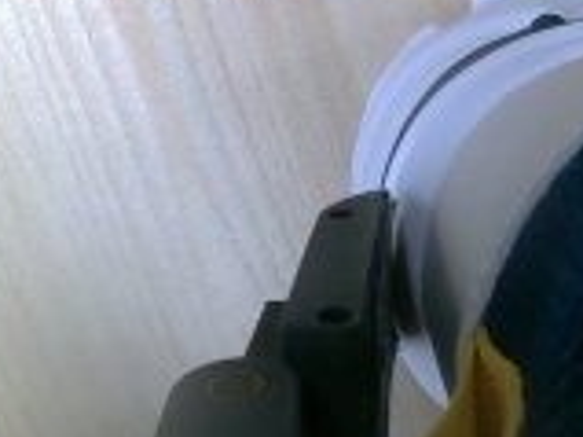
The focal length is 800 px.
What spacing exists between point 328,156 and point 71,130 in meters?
0.053

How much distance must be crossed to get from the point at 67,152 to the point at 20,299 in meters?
0.035

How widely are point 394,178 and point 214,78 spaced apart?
5.2cm

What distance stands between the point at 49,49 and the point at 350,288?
0.105 m

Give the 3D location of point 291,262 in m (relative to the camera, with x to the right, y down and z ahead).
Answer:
(0.001, 0.009, 0.162)

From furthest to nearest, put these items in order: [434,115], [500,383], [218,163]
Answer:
[218,163], [434,115], [500,383]

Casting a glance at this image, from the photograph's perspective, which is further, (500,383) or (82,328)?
(82,328)

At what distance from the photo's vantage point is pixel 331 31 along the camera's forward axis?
0.484 feet

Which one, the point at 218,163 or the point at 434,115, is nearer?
the point at 434,115

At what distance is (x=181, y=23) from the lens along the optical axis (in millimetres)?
156

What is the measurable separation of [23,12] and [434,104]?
3.60 inches

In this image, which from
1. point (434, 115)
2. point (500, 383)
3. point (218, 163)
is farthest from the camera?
point (218, 163)

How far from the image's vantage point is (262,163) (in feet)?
0.520

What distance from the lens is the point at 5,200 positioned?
17.8 centimetres

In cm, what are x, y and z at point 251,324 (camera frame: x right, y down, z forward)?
(-0.8, 2.2, 16.8)

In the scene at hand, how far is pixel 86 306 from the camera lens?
179 millimetres

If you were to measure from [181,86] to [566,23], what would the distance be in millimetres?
79

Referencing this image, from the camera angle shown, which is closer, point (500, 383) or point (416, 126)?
point (500, 383)

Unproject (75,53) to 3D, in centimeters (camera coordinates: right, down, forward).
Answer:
(-4.1, -3.2, 16.4)

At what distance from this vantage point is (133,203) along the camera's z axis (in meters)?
0.169

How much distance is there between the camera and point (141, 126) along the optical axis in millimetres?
164

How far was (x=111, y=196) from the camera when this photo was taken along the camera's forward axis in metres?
0.170

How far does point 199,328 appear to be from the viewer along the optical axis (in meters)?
0.172
